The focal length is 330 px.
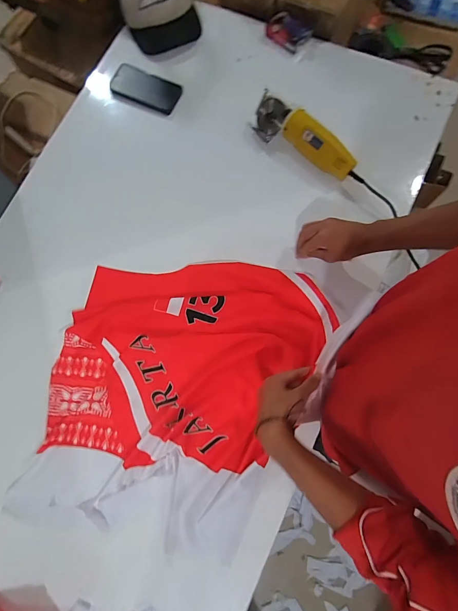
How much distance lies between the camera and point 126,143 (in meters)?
0.763

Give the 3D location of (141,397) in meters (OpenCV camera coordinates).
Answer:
(-0.169, 0.179, 0.615)

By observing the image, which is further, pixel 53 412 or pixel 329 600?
pixel 329 600

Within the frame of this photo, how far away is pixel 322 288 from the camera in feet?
2.143

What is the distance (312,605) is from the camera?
46.69 inches

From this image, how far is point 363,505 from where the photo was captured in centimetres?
38.7

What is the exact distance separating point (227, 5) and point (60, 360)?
90.3 centimetres

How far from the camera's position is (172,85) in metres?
0.792

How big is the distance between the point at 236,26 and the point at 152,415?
915 millimetres

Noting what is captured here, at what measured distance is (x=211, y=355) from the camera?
0.631 meters

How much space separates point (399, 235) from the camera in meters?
0.541

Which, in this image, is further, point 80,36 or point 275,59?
point 80,36

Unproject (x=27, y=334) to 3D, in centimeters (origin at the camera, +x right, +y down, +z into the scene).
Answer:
(-40.1, 6.1, 63.7)

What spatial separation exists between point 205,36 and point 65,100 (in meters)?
0.420

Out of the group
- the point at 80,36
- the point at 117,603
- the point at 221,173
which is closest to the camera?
the point at 117,603

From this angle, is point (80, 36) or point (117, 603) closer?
point (117, 603)

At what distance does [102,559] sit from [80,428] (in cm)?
22.4

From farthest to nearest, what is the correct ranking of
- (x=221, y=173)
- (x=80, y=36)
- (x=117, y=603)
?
(x=80, y=36) → (x=221, y=173) → (x=117, y=603)

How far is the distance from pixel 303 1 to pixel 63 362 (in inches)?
36.99

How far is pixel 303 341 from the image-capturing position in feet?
2.046

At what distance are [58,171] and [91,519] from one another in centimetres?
71.5

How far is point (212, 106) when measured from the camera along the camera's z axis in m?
0.775

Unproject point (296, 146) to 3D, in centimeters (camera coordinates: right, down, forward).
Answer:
(13.9, -32.6, 70.3)
